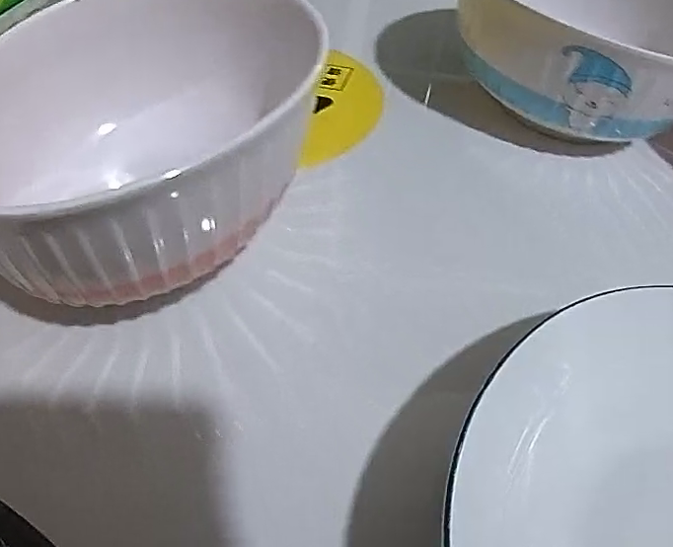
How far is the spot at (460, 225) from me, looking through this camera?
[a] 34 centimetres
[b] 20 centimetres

b

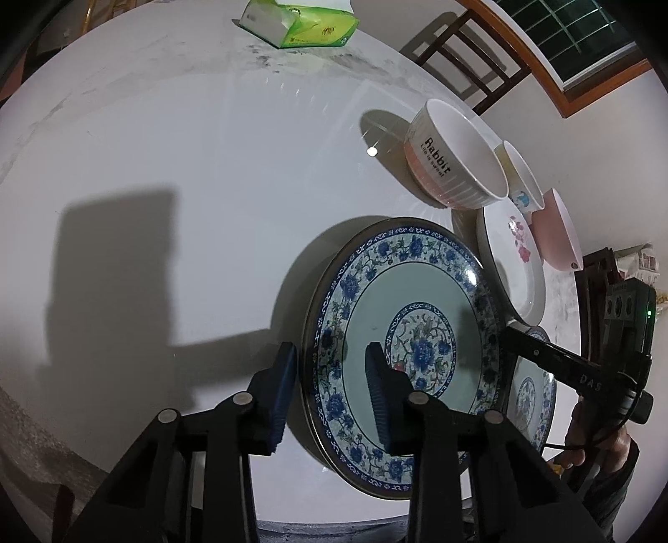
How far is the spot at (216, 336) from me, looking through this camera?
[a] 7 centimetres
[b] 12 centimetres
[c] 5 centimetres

b

